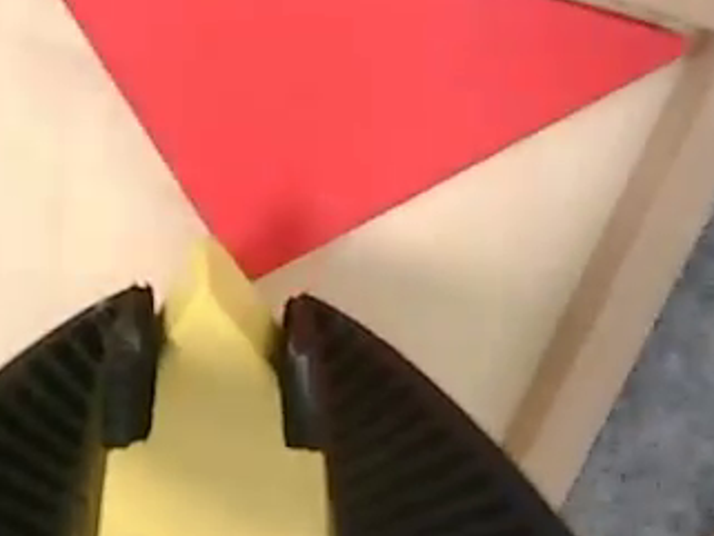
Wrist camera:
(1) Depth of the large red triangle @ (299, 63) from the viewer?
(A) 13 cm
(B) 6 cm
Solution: (A) 13 cm
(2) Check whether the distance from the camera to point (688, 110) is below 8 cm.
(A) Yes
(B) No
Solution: (B) No
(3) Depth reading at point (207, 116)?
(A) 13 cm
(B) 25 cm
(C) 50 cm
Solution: (A) 13 cm
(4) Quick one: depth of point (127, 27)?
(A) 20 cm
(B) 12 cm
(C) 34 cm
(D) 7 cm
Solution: (B) 12 cm
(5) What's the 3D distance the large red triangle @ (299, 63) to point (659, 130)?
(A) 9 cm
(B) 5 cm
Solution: (B) 5 cm
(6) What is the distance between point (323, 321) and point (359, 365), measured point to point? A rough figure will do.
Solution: 1 cm
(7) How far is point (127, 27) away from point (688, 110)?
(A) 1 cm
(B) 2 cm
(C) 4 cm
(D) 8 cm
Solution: (D) 8 cm
